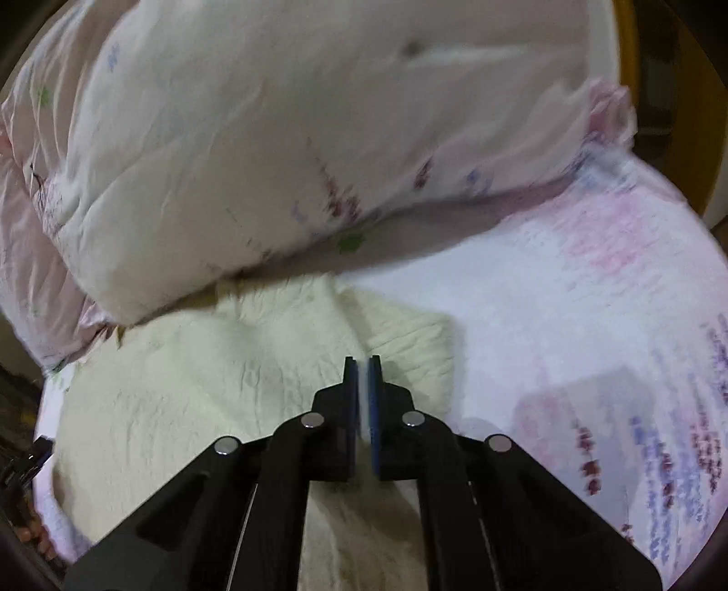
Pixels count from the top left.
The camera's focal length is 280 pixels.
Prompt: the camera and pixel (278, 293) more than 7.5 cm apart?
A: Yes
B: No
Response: A

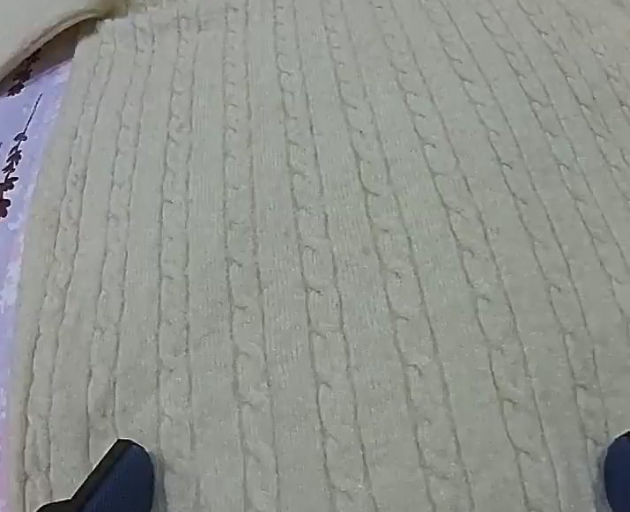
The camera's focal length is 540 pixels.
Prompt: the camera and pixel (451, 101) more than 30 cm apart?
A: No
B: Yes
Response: A

